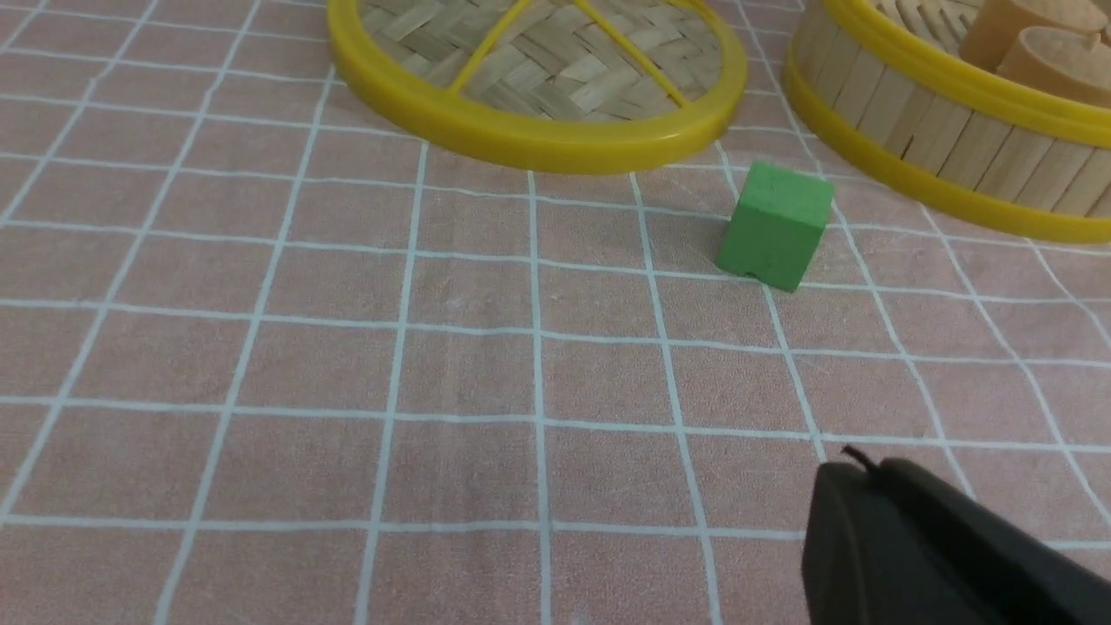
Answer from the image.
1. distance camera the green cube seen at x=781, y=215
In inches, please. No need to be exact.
about 12 in
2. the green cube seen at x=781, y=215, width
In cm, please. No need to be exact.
about 3 cm
